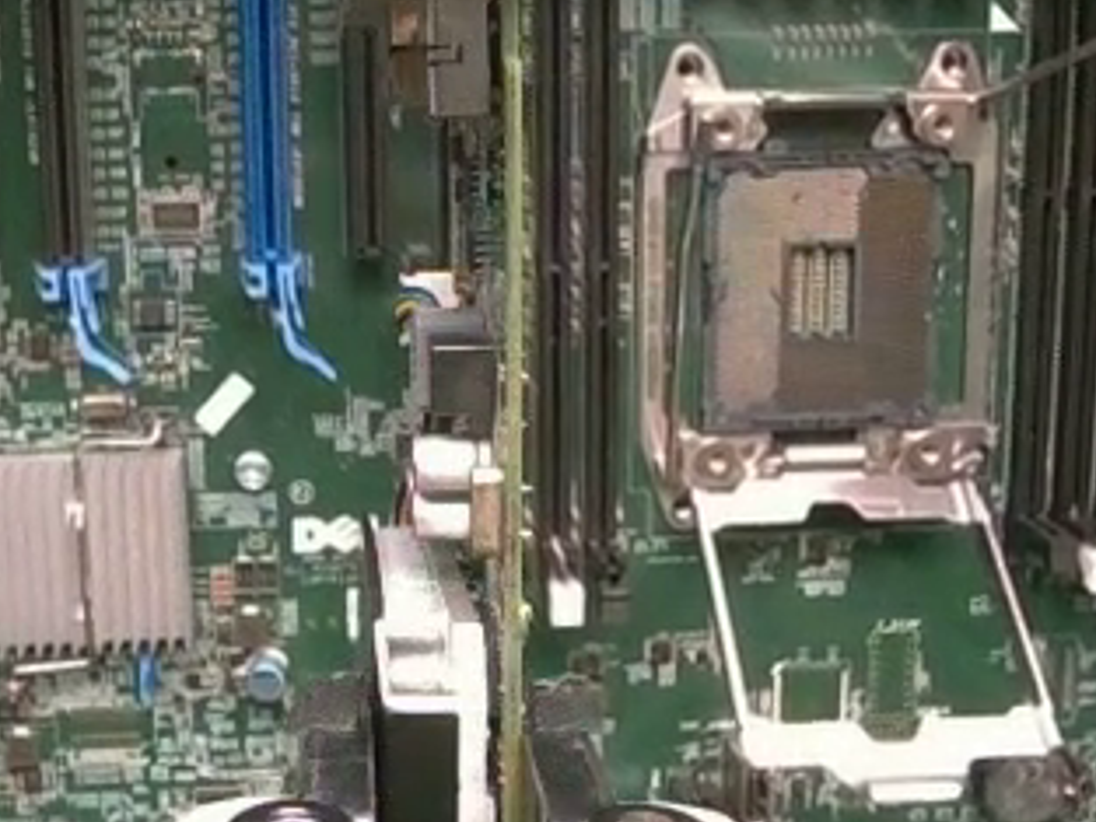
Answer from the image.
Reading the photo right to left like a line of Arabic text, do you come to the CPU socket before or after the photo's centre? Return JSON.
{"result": "before"}
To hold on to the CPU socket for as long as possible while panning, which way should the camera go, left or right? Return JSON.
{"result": "right"}
